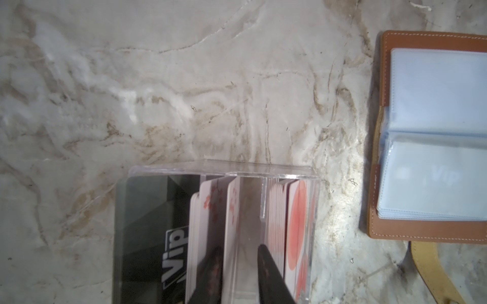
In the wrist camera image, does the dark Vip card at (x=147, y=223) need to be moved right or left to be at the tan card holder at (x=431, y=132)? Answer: right
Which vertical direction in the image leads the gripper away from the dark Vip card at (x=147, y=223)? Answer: down
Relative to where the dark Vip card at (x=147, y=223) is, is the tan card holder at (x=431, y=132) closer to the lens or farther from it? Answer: farther
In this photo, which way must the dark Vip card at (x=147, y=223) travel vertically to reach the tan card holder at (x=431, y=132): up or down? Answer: up
